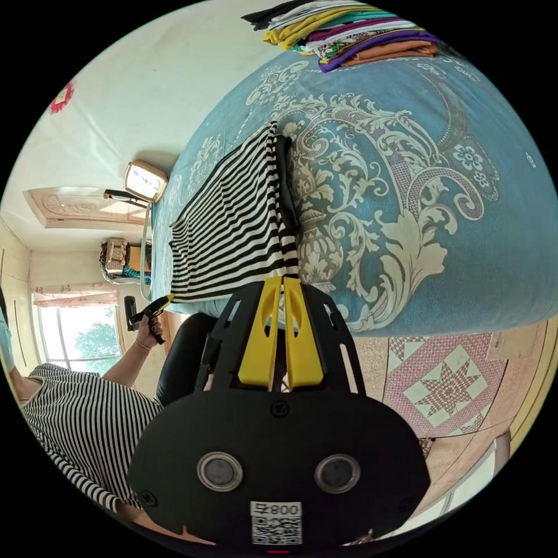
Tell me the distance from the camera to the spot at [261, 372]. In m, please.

0.061 metres

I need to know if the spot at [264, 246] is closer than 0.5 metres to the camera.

yes

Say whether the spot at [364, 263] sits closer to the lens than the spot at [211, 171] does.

yes

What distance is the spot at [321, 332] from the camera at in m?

0.077 metres

